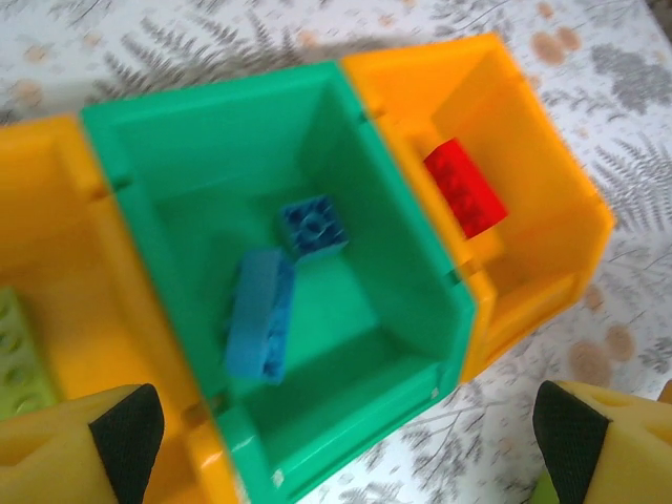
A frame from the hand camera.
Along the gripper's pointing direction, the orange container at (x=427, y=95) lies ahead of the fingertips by 0.224 m.
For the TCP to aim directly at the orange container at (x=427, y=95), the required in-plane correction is 0.057 m to the right and 0.048 m up.
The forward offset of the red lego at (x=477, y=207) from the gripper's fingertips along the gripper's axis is 0.187 m.
